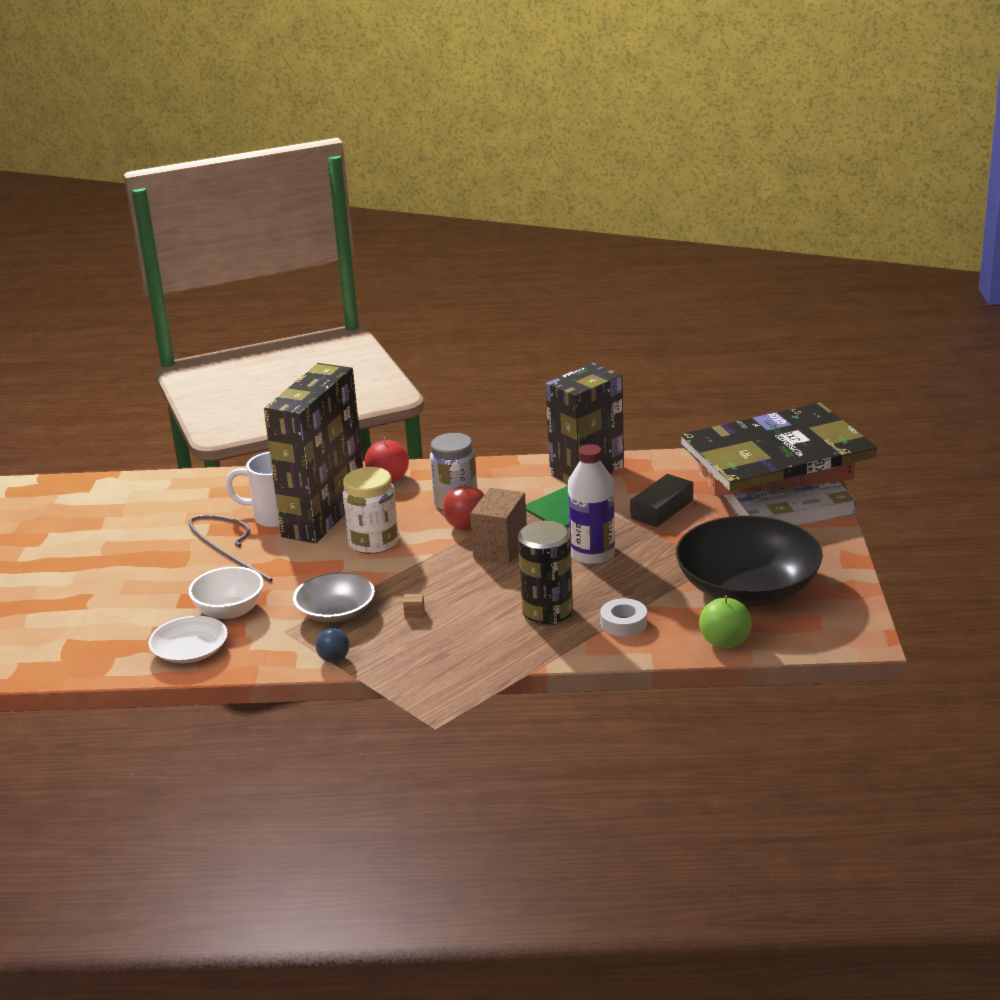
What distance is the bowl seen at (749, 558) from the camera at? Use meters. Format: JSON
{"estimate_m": 2.23}
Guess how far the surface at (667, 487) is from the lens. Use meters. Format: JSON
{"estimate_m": 2.37}
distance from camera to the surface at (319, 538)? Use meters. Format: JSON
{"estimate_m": 2.35}
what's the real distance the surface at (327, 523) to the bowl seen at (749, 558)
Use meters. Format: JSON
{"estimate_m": 0.60}
